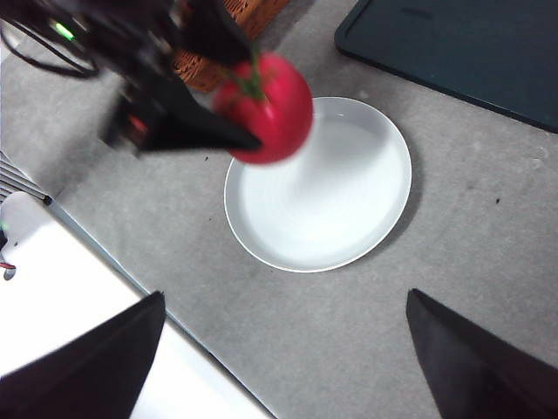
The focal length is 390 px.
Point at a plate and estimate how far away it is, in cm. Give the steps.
Pixel: (349, 210)
Endpoints: (244, 247), (399, 132)
Size in pixels = √((399 − 244)² + (247 − 132)²) = 193 px
True size ≈ 18.3 cm
Depth = focal length × true size / size in pixels = 390 × 18.3 / 193 = 37.0 cm
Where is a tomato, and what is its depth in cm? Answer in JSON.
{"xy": [271, 108], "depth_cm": 25.2}
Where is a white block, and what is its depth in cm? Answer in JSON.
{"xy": [71, 315], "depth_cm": 43.2}
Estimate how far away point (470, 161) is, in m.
0.354
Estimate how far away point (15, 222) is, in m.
0.514
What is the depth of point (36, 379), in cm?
7.5
